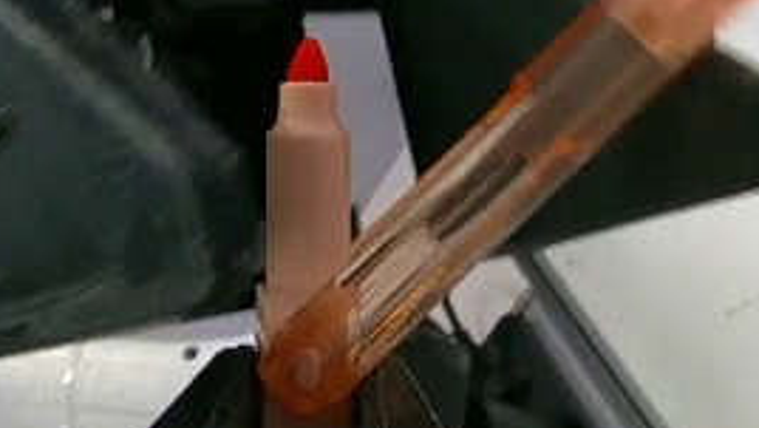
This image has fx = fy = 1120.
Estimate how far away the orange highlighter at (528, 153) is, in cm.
12.4
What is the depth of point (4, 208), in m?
0.122
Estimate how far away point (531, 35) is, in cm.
17.1
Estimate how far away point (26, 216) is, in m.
0.118
